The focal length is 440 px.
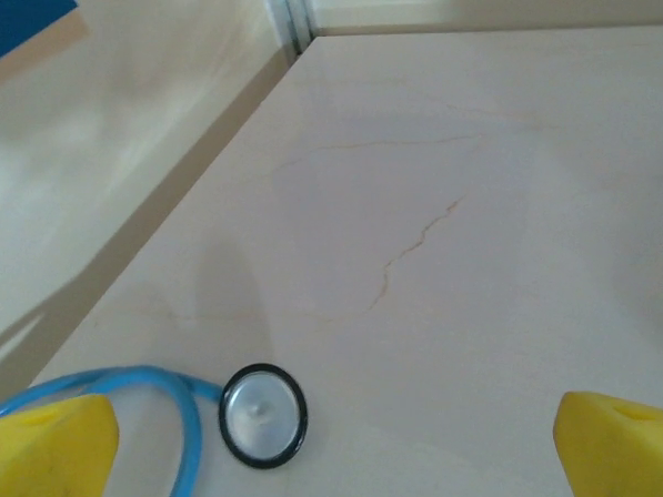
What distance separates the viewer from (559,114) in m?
0.311

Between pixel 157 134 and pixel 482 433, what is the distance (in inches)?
13.15

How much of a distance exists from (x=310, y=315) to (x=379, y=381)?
55 millimetres

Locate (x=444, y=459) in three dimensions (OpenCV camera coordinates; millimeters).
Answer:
(48, 90, 183)

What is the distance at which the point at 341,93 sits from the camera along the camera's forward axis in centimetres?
39.3

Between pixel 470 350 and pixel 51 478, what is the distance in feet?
0.595

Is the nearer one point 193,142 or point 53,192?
point 53,192

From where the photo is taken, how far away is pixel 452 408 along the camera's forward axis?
19.6cm

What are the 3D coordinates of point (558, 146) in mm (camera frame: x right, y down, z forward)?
(150, -67, 291)

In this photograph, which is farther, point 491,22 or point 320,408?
point 491,22

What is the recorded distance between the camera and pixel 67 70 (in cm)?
29.6

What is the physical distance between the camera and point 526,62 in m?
0.362

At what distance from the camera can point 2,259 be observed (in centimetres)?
28.0

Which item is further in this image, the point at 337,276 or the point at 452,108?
the point at 452,108

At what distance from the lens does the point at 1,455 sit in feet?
0.218

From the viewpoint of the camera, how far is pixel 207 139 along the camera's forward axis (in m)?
0.420
